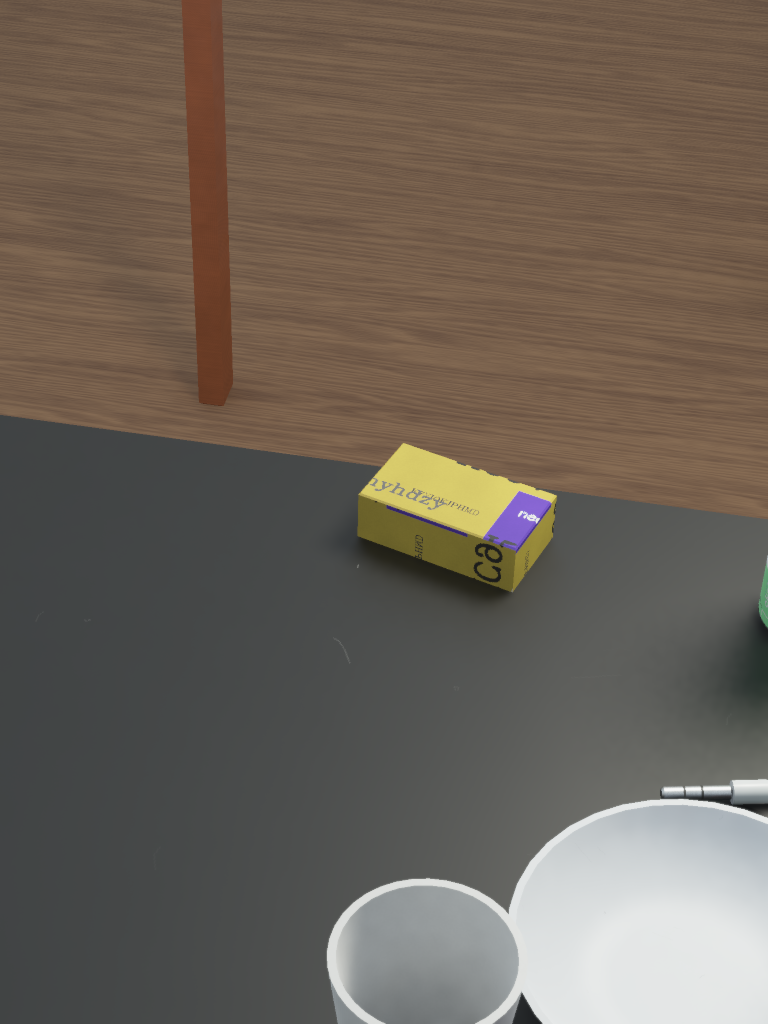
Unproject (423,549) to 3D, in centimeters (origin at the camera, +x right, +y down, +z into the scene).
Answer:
(1.9, 1.8, 97.5)

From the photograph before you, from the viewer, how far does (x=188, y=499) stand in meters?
1.01

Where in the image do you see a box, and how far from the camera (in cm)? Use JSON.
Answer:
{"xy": [456, 516], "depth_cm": 96.3}

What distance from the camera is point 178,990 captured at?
2.574ft

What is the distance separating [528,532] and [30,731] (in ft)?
0.81

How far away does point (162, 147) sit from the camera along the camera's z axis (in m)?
3.11

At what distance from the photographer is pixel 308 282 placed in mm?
2834

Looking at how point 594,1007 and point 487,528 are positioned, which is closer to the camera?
point 594,1007

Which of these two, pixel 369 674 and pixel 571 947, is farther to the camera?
pixel 369 674

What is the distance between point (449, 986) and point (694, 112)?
8.712 ft

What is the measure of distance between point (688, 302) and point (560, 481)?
1.461ft

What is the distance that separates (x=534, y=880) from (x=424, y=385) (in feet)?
6.19

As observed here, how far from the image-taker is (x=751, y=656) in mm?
934

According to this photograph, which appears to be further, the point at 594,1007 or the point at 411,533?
the point at 411,533

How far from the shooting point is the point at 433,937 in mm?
730

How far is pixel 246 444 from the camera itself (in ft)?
8.37

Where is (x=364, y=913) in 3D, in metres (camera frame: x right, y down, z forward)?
(-0.007, 0.139, 0.712)

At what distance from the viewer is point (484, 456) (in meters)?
2.54
